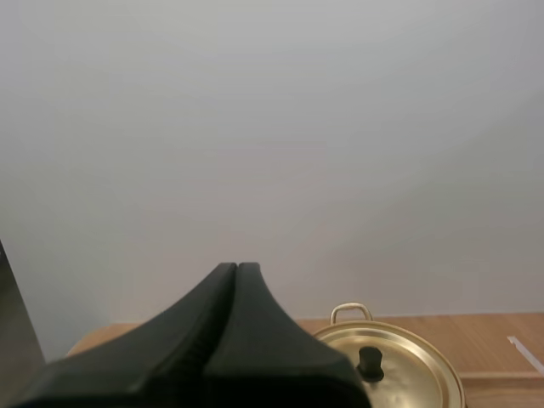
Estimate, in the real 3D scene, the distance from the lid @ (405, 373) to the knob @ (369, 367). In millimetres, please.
About 43 millimetres.
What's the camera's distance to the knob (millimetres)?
It's about 322 millimetres away.
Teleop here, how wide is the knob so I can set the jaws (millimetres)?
Around 21 millimetres across.
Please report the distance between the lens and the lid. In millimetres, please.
334 millimetres from the camera.
